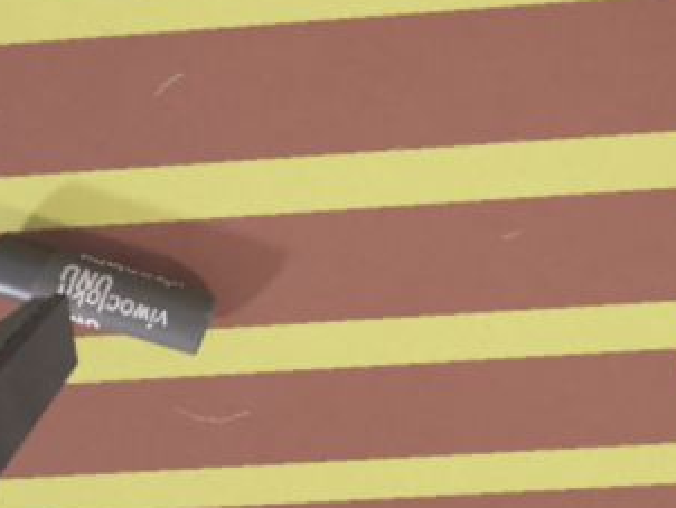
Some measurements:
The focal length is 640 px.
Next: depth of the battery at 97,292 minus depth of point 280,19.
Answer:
2.0 centimeters
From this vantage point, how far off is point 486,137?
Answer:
13.9 centimeters
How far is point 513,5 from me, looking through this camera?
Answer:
12.5 centimeters
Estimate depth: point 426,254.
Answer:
15.4 centimeters
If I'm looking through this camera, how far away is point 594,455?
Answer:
17.9 centimeters
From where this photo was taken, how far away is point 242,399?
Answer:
17.8 centimeters
